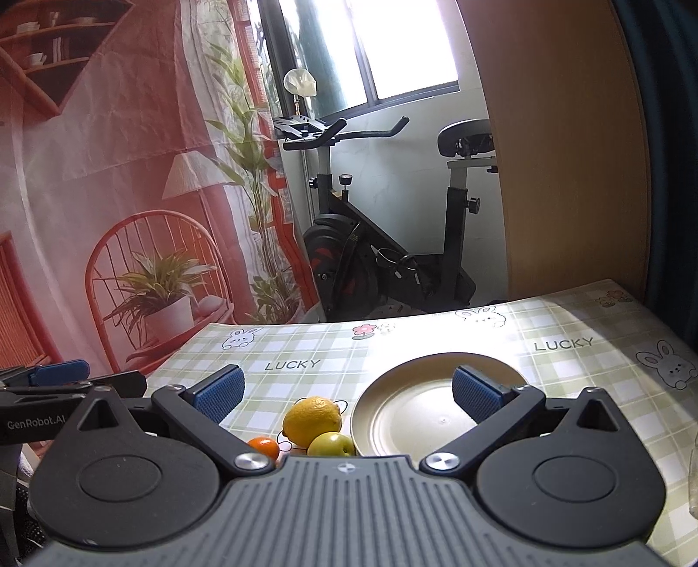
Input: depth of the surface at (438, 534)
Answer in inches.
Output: 1.4 in
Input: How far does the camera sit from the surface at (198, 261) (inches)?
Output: 32.8 in
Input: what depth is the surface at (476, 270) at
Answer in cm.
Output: 133.2 cm
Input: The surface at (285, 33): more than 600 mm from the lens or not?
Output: yep
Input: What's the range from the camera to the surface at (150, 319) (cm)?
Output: 71.5 cm
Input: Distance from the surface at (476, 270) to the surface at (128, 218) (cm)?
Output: 129.2 cm
